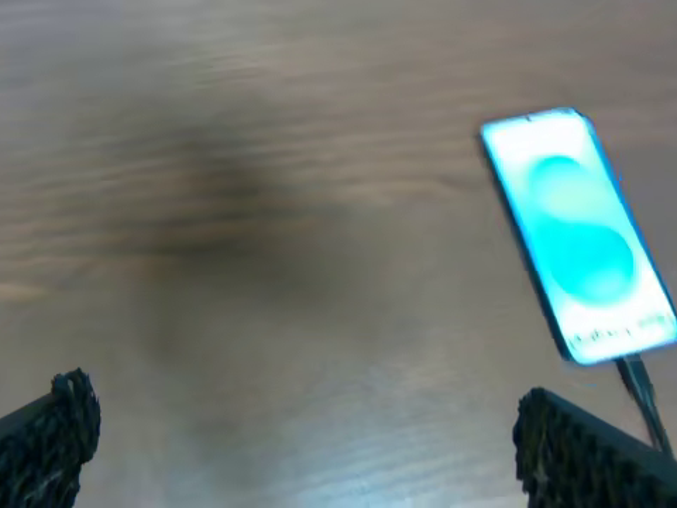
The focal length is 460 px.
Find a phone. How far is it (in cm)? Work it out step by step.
Position in the image: (595, 277)
Edges: (531, 114), (626, 354)
Span in the image = sqrt((626 - 531)**2 + (354 - 114)**2) = 258 px
True span ~ 16.1 cm
Distance = focal length * true span / span in the image = 460 * 16.1 / 258 = 28.7 cm
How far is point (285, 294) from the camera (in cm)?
26.8
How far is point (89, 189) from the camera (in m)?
0.28
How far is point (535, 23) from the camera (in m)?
0.34
